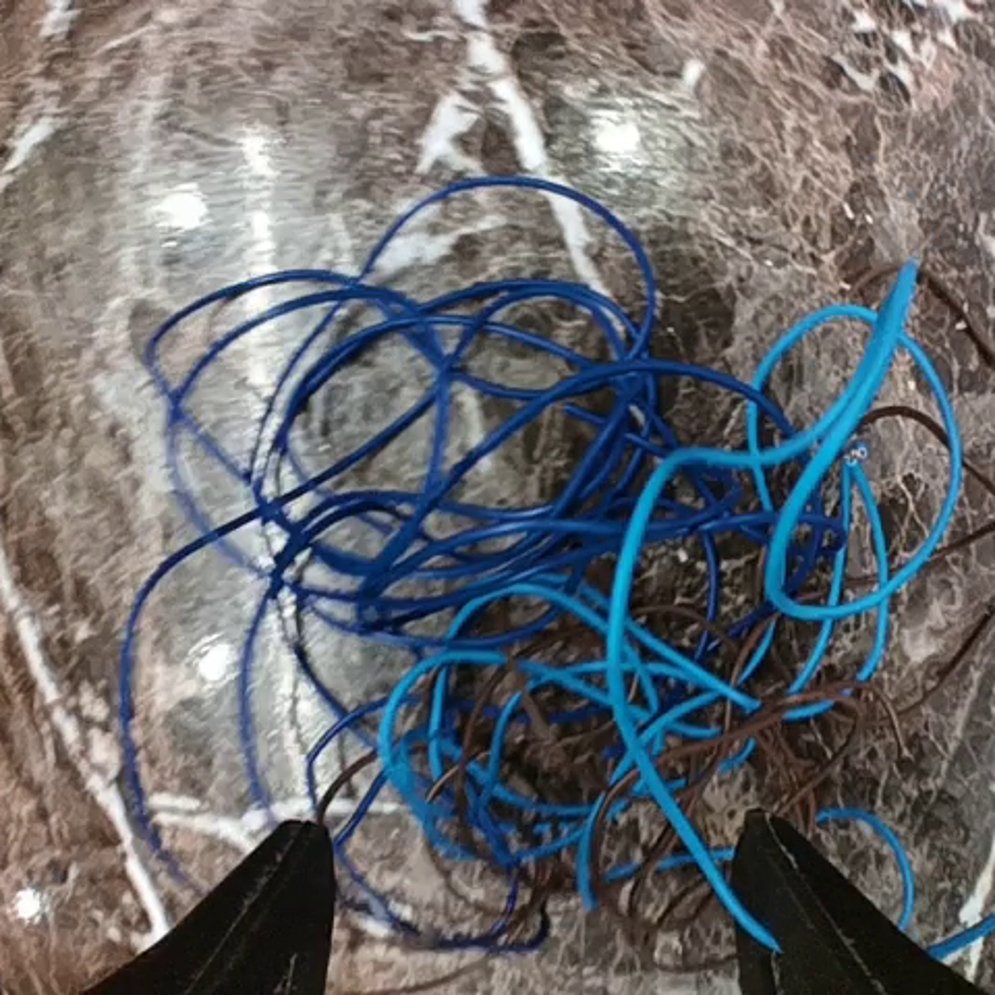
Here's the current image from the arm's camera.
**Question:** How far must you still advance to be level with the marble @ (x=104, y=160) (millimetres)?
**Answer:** 106 mm

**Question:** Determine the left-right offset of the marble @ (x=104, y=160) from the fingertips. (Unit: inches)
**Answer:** left by 4.3 in

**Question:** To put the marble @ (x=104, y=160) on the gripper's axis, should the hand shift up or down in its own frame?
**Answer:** up

